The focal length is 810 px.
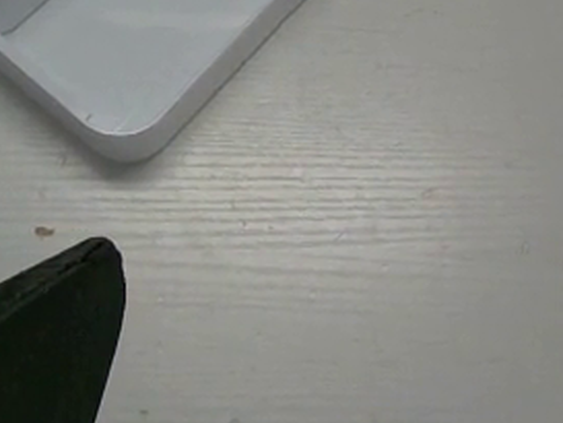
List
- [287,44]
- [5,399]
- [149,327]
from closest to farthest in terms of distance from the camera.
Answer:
1. [5,399]
2. [149,327]
3. [287,44]

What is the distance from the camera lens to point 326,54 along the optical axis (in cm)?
35.5

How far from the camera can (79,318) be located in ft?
0.439

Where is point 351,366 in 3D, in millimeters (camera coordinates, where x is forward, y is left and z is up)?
(332, -29, -62)

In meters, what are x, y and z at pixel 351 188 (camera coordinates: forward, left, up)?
(0.345, -0.030, 0.010)

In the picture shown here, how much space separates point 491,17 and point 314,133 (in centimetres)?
10.3

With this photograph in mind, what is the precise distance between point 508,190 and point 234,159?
121 millimetres

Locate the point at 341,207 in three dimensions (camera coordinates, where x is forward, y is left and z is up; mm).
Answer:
(343, -26, 2)

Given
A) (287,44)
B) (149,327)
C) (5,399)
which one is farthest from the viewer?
(287,44)

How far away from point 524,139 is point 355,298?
0.107m

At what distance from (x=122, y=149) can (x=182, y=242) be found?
0.152 ft

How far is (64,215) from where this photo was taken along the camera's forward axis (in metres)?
0.330

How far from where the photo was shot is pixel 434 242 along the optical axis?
34.5 centimetres

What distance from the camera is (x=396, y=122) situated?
0.353m

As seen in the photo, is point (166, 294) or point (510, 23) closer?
point (166, 294)

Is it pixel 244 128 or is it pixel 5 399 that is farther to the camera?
pixel 244 128

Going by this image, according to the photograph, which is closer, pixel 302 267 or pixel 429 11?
pixel 302 267

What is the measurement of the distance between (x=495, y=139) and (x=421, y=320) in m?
0.089

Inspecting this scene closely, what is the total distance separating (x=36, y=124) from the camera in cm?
33.5

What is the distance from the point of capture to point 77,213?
331mm

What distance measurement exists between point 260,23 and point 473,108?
10.5 cm

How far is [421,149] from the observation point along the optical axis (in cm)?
35.2

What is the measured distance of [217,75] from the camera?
32.3cm
